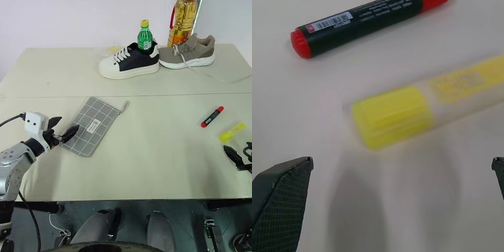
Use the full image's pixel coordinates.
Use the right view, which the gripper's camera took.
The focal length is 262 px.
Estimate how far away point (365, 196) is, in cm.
11.6
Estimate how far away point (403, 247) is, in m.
0.11
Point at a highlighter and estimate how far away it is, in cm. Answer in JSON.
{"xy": [443, 96], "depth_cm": 13.7}
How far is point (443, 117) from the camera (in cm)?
13.5
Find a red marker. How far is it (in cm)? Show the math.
Position in the image: (370, 17)
Endpoints: (367, 3), (377, 31)
Size in the image = √((377 − 367)² + (31 − 3)²) = 30 px
Actual size ≈ 1.8 cm
Distance = focal length × actual size / size in the image = 262 × 1.8 / 30 = 15.7 cm
